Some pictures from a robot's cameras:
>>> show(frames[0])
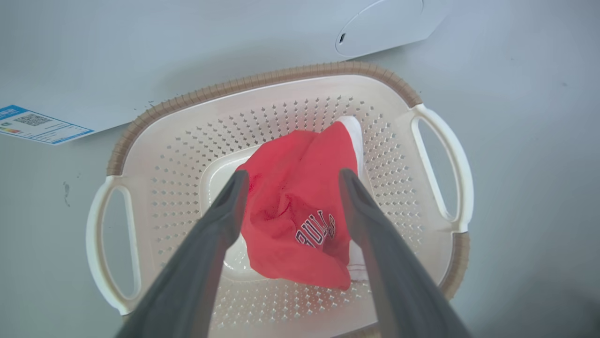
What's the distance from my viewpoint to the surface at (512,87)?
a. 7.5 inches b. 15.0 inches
b
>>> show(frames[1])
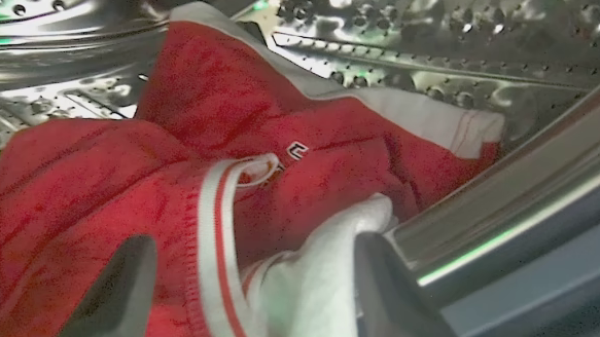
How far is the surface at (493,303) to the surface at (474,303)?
0.2 inches
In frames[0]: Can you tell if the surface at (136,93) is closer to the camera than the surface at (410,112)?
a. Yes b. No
b
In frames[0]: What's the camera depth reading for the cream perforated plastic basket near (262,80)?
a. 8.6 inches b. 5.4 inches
a
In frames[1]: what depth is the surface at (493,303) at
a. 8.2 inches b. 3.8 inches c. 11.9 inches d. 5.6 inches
d
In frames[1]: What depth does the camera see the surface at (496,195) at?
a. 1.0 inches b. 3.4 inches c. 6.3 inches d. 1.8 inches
c
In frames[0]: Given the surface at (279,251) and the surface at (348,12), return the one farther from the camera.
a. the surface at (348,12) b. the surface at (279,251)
a
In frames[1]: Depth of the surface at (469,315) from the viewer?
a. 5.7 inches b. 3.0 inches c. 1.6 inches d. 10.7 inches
a
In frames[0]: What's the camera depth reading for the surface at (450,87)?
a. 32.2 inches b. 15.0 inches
b
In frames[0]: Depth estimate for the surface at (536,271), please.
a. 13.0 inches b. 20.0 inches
a
